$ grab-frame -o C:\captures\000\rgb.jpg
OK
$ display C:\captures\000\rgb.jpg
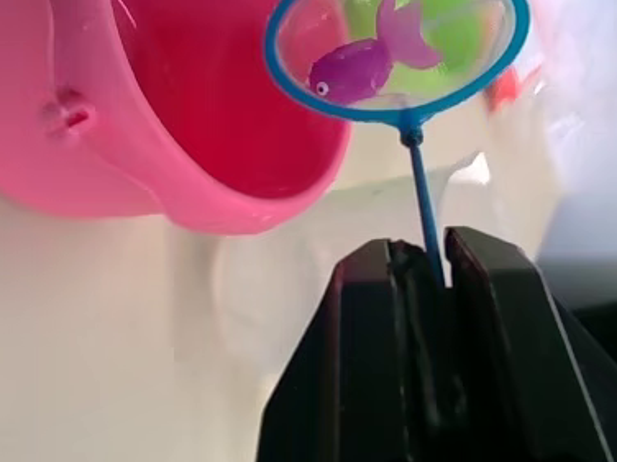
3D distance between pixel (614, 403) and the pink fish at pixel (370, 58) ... 134 mm
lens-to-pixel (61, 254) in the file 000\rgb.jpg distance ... 240 mm
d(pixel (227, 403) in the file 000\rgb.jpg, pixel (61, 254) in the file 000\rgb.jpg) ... 104 mm
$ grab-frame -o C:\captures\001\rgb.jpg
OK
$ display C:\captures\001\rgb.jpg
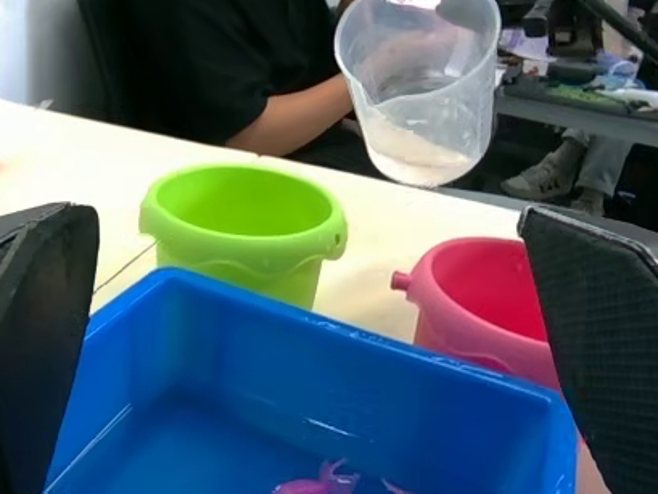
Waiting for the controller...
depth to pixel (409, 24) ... 386 mm
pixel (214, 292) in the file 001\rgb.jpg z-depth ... 288 mm
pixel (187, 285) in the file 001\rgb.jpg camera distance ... 290 mm
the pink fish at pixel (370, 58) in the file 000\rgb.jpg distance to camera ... 176 mm
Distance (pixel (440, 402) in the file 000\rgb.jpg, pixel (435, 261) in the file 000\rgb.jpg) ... 26 mm
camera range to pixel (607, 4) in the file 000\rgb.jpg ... 702 mm
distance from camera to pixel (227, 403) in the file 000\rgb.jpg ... 298 mm
